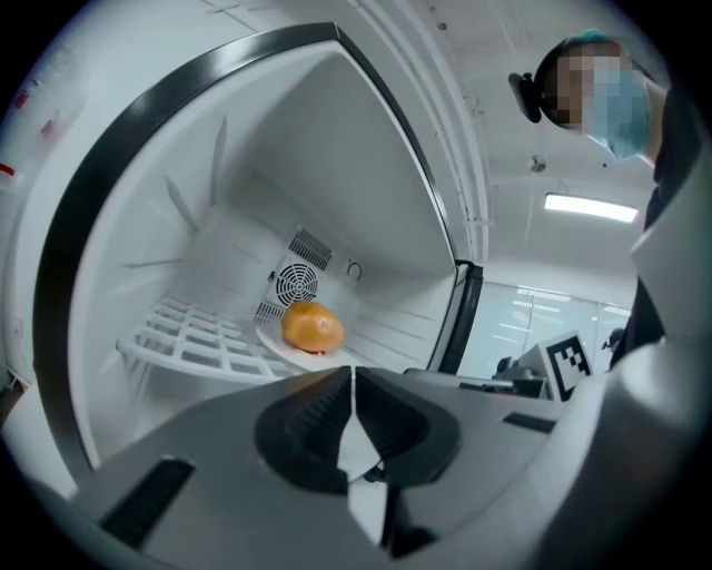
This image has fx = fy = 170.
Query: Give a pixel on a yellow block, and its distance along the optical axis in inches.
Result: Not visible.
